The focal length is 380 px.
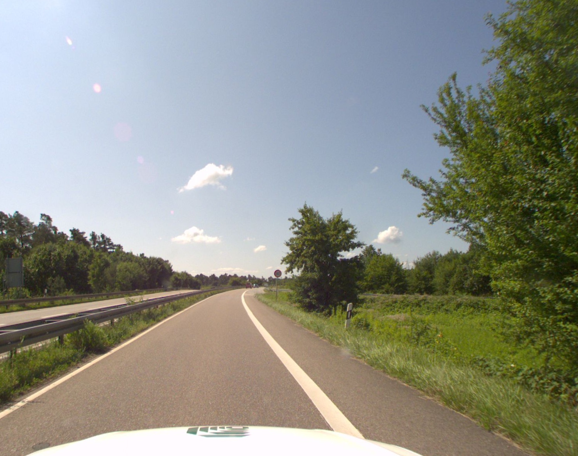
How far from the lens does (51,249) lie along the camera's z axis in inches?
2473

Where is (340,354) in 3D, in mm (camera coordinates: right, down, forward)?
(1028, 2644, 8067)

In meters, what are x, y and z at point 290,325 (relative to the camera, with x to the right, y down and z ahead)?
(-0.03, 3.52, 13.78)

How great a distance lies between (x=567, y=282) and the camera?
18.0 feet

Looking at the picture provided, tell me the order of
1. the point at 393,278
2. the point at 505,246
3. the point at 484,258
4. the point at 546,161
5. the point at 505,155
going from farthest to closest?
the point at 393,278 > the point at 484,258 > the point at 505,246 > the point at 505,155 > the point at 546,161

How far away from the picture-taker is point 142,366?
252 inches

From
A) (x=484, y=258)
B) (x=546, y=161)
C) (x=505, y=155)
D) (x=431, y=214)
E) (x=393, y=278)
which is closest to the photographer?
(x=546, y=161)

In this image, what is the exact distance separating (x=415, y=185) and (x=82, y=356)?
783cm

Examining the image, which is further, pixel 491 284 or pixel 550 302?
pixel 491 284

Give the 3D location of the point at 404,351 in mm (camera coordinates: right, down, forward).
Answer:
(2038, 2273, 7279)

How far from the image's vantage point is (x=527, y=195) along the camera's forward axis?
6197mm

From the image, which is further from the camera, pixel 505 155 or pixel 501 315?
pixel 501 315

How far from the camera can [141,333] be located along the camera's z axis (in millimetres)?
10755

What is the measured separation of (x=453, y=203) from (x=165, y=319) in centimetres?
1159

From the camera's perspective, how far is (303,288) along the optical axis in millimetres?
21842

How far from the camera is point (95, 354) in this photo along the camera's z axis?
735 cm

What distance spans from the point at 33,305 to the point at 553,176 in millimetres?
27563

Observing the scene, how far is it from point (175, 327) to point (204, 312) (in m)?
6.66

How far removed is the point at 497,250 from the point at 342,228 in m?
15.9

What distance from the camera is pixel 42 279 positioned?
58286mm

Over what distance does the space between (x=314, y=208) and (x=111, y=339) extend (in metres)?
17.2

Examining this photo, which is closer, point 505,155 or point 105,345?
point 505,155

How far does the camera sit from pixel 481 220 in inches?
279
